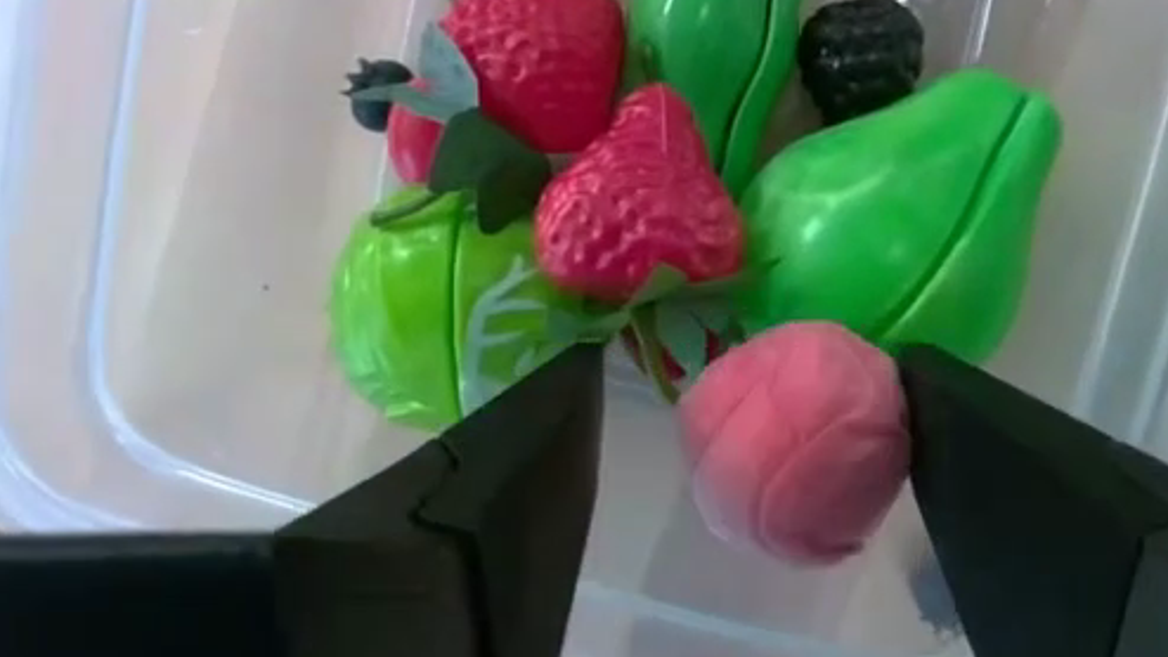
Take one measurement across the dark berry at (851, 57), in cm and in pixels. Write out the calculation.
Actual size ≈ 2.3 cm
Opposite edges: (801, 74), (923, 33)
Size in pixels = √((923 − 801)² + (74 − 33)²) = 129 px
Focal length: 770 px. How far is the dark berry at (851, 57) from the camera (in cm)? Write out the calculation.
Depth = focal length × actual size / size in pixels = 770 × 2.3 / 129 = 13.7 cm
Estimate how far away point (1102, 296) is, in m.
0.157
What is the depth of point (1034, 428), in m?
0.078
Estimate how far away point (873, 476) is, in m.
0.098
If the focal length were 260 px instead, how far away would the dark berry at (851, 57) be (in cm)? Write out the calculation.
Depth = focal length × actual size / size in pixels = 260 × 2.3 / 129 = 4.6 cm
